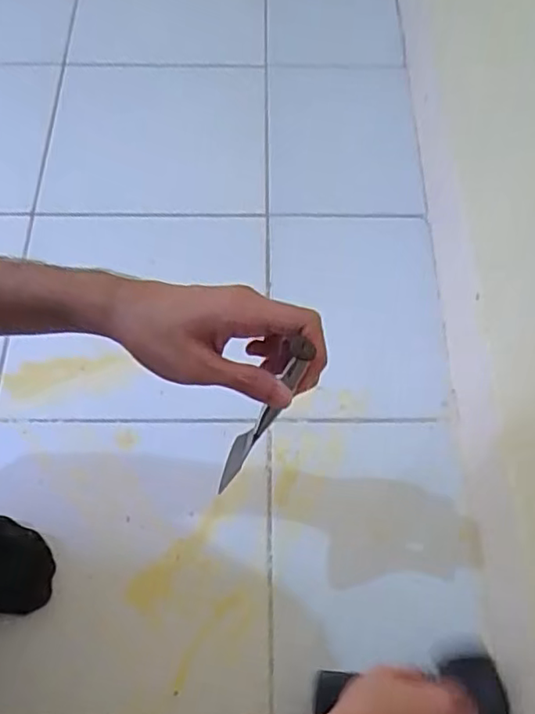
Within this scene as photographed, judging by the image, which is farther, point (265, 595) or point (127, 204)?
point (127, 204)

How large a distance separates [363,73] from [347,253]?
32.0 centimetres

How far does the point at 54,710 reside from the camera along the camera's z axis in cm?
51.1

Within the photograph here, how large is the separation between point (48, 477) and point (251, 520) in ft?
0.709

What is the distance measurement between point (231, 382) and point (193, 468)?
10.81 inches

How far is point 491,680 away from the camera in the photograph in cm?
50.5

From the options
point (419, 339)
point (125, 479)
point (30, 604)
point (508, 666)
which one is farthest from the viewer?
point (419, 339)

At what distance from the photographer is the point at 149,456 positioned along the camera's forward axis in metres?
0.657

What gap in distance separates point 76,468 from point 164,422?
10.5 cm

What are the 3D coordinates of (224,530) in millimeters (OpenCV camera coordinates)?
(-43, 178, 602)

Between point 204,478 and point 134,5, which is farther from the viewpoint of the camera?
point 134,5

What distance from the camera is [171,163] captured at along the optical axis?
1.163 m

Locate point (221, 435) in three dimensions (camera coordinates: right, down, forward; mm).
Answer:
(-50, 91, 669)

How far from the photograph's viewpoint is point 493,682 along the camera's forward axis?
0.504 meters

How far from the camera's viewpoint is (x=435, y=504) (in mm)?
624

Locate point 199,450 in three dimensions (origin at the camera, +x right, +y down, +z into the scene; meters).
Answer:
(-0.073, 0.106, 0.661)

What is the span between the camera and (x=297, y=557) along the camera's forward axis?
0.599 m

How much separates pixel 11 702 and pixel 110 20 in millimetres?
1369

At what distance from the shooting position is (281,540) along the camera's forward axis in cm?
60.6

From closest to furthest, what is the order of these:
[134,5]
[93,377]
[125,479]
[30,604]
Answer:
[30,604] → [125,479] → [93,377] → [134,5]

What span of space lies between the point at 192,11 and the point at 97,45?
266 millimetres

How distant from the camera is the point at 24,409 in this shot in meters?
0.682

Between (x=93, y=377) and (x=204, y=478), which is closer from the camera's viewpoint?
(x=204, y=478)
